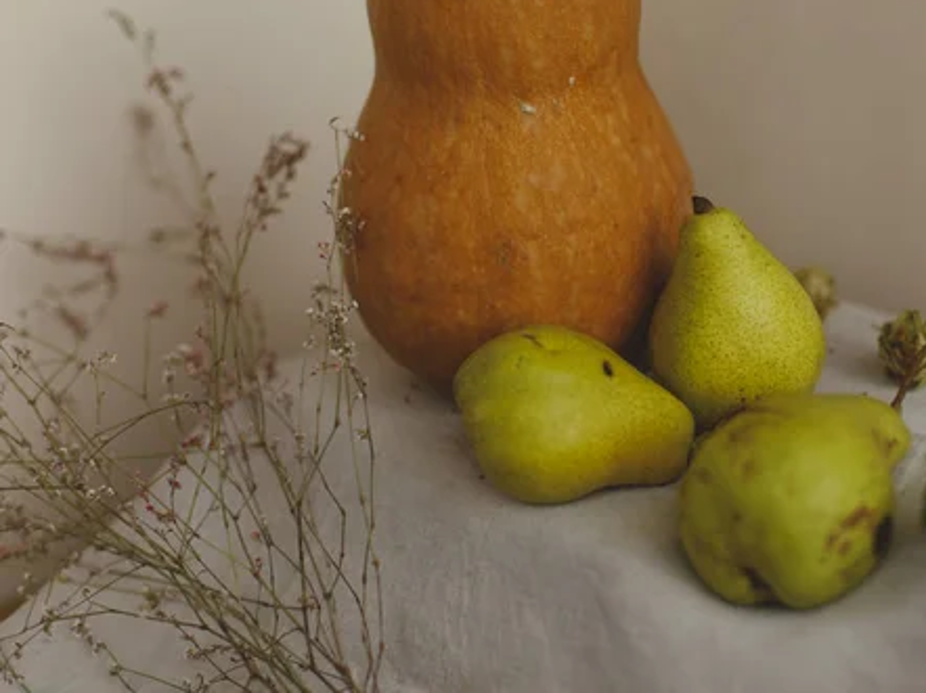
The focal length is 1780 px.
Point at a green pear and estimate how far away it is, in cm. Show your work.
Pixel: (566, 417)
Opposite edges: (455, 388), (688, 451)
Span in the image = √((688 − 455)² + (451 − 388)²) = 241 px
Real span ≈ 9.8 cm
Depth = focal length × real span / span in the image = 1780 × 9.8 / 241 = 72.4 cm
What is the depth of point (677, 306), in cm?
76.8
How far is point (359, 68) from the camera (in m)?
1.032
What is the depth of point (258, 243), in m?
0.992
